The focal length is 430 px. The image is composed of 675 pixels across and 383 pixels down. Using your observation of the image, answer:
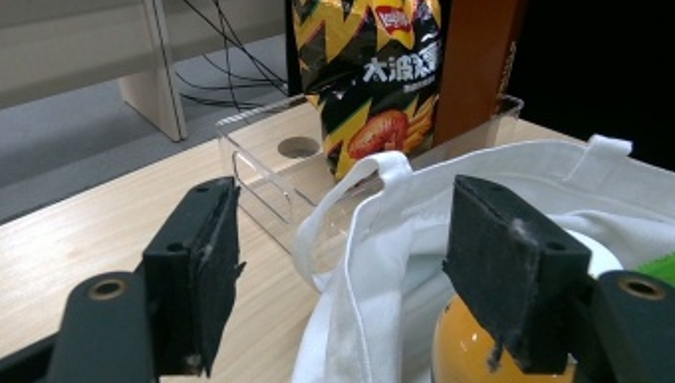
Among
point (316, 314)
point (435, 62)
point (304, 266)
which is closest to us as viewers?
point (316, 314)

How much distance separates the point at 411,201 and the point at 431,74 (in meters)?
0.19

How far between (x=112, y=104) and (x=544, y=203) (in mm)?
2146

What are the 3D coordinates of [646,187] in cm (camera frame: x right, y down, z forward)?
(20.9, -0.3, 30.5)

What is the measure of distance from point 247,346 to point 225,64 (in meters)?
2.19

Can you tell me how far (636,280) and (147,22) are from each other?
5.414ft

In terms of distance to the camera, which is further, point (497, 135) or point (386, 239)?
point (497, 135)

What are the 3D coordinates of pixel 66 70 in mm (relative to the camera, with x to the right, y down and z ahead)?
(-876, -391, 1319)

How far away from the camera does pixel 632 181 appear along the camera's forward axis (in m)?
0.30

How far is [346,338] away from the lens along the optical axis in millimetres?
157

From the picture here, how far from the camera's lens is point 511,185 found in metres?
0.30

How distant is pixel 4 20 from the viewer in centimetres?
114.4

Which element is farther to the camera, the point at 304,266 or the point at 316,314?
the point at 304,266

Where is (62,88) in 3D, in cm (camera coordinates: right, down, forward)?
(-89.8, -33.7, 133.4)

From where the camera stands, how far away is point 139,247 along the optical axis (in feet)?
1.19

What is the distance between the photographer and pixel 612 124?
40.38 inches

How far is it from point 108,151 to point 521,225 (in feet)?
6.12

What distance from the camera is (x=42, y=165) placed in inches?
62.20

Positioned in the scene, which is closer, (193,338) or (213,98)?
(193,338)

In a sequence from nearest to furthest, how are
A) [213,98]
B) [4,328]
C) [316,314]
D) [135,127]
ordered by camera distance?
[316,314] < [4,328] < [135,127] < [213,98]

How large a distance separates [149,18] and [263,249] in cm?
137.0

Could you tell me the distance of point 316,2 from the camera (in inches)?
13.05

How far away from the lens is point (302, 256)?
254 mm
